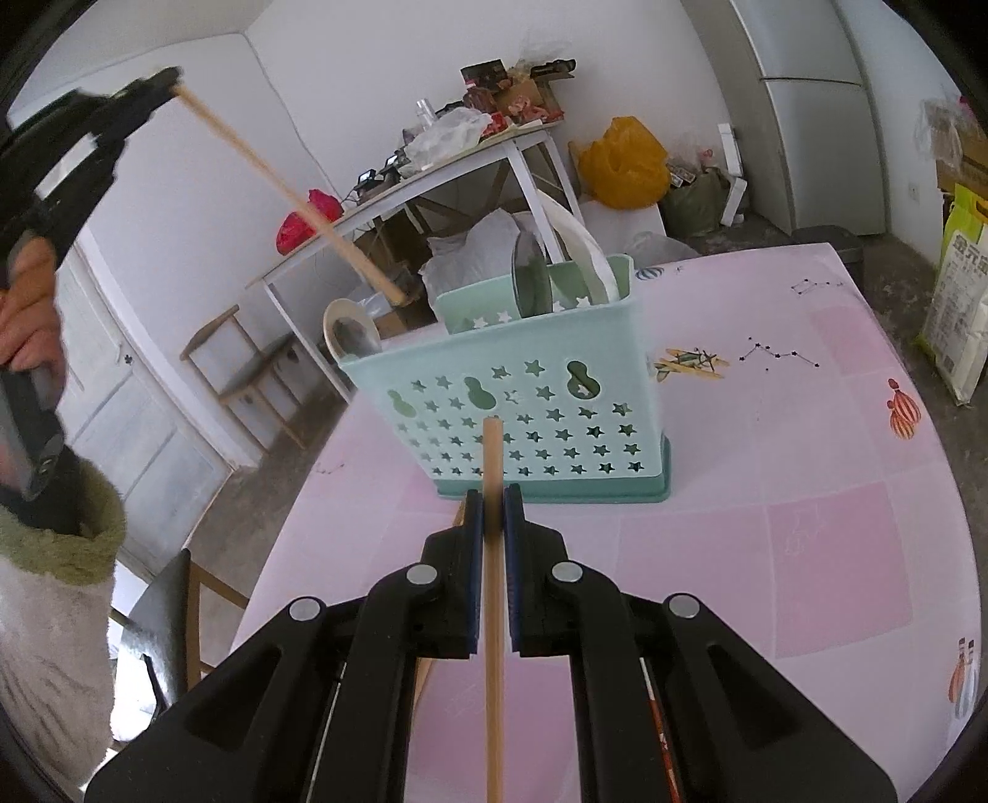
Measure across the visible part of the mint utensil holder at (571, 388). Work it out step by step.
Real span ≈ 14.5 cm
Opposite edges: (479, 282), (523, 492)
Apparent span = √((523 − 479)² + (492 − 282)²) = 215 px
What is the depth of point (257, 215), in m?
1.717
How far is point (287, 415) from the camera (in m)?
1.870
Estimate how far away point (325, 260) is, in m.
2.083
